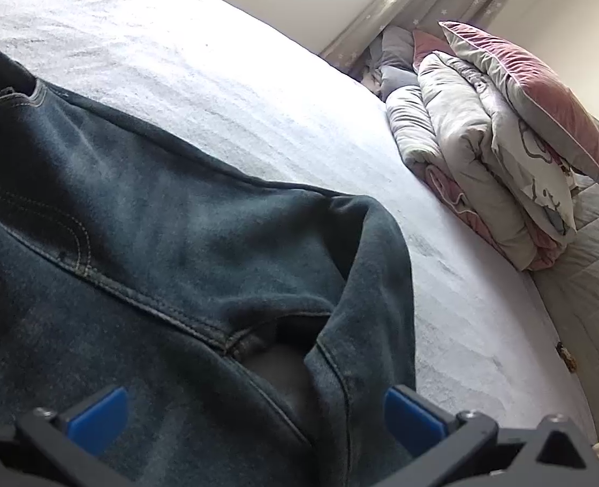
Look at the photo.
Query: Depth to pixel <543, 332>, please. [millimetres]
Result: 784
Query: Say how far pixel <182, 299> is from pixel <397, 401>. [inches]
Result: 5
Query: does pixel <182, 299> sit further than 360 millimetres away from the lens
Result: No
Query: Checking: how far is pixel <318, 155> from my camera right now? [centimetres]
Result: 58
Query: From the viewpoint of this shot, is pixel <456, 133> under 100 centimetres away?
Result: Yes
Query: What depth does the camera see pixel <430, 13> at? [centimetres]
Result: 201
